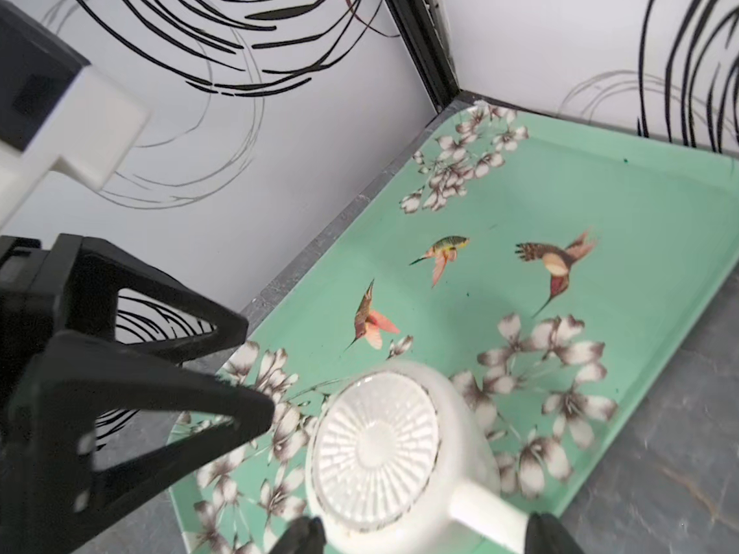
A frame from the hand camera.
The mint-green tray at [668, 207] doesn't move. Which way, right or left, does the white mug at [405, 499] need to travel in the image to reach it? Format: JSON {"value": "right"}
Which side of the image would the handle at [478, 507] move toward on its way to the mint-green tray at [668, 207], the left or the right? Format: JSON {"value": "right"}
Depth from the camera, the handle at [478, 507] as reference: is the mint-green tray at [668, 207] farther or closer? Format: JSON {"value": "farther"}
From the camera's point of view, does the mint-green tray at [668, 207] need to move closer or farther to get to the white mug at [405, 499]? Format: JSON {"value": "closer"}
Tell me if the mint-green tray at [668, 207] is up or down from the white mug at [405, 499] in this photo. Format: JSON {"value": "up"}
